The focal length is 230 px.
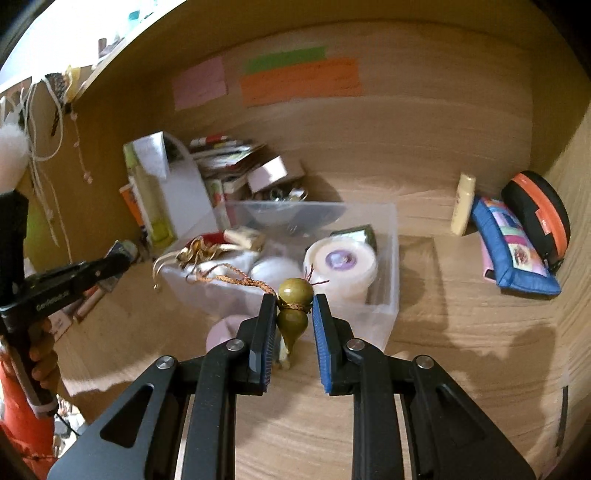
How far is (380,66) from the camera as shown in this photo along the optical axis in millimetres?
246

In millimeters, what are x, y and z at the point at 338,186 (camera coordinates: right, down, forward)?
(83, -106, 394)

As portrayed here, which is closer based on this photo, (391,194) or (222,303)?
(222,303)

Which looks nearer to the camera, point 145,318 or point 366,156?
point 145,318

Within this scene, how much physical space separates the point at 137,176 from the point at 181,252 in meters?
0.240

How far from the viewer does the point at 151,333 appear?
240 millimetres

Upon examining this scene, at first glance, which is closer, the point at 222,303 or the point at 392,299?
the point at 392,299

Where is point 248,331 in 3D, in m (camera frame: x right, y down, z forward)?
(-0.018, 0.035, 0.089)

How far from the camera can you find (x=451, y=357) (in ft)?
0.534

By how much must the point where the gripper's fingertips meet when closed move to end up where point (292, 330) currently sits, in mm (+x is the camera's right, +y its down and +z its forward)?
(-1, 7, -16)

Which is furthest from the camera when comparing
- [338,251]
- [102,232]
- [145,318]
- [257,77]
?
[102,232]

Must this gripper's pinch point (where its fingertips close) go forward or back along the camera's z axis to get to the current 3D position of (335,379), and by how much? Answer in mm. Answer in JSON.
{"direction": "back", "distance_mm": 65}

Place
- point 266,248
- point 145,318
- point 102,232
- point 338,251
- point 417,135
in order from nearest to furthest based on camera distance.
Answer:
point 338,251, point 266,248, point 145,318, point 417,135, point 102,232

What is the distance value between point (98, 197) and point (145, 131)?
0.198 meters

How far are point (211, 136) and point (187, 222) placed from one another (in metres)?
0.181

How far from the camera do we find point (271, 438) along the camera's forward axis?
13.7 cm

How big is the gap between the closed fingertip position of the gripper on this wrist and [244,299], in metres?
0.084

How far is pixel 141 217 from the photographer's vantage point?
427 millimetres

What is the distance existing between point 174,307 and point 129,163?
0.274 m

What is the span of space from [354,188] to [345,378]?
36.3 cm

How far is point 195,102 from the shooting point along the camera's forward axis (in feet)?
1.238

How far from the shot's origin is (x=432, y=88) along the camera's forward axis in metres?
0.234

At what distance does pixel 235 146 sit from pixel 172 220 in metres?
0.198

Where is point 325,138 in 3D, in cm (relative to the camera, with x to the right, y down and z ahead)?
(5.6, -18.0, 35.2)

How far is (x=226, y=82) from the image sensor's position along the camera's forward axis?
0.337 meters

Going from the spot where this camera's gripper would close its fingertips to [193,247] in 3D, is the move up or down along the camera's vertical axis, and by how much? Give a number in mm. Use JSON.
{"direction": "up", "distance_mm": 35}

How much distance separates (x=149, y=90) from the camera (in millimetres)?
378
